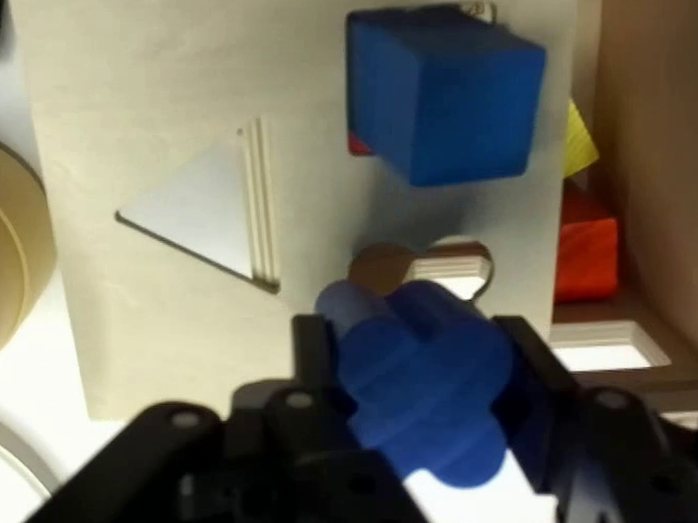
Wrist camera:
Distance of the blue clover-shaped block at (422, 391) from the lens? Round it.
The estimated depth of the blue clover-shaped block at (422, 391) from the camera is 14 centimetres.
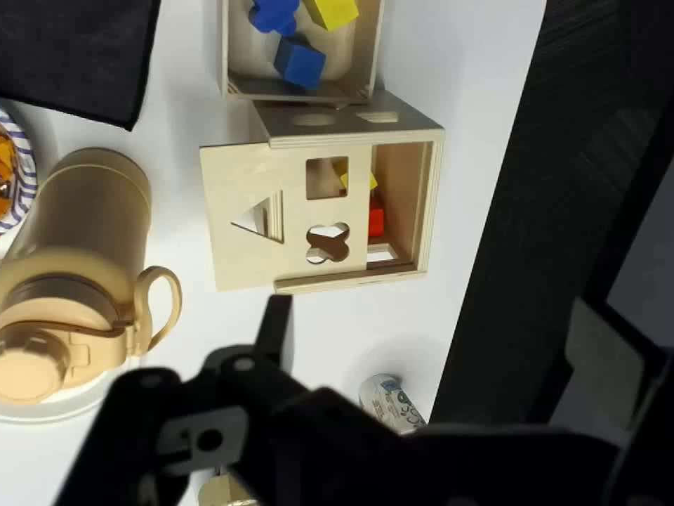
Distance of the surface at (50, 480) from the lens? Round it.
The estimated depth of the surface at (50, 480) from the camera is 66 centimetres.
